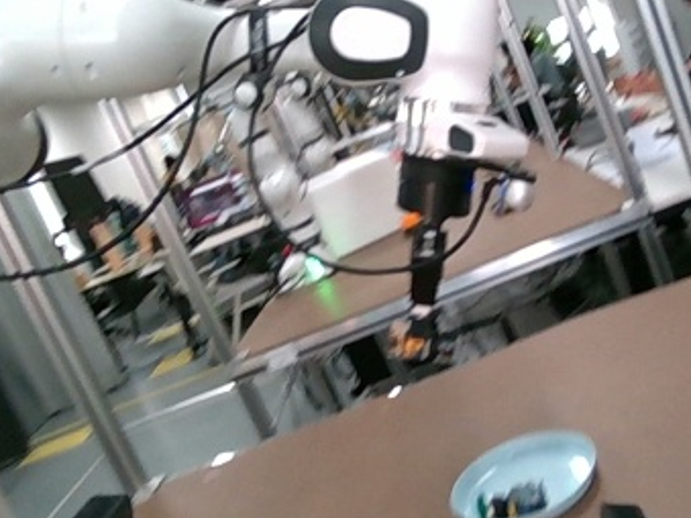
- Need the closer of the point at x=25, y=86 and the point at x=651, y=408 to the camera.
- The point at x=25, y=86.
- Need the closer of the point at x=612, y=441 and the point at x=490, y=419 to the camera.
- The point at x=612, y=441.
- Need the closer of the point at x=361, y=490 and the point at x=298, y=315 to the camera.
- The point at x=361, y=490.
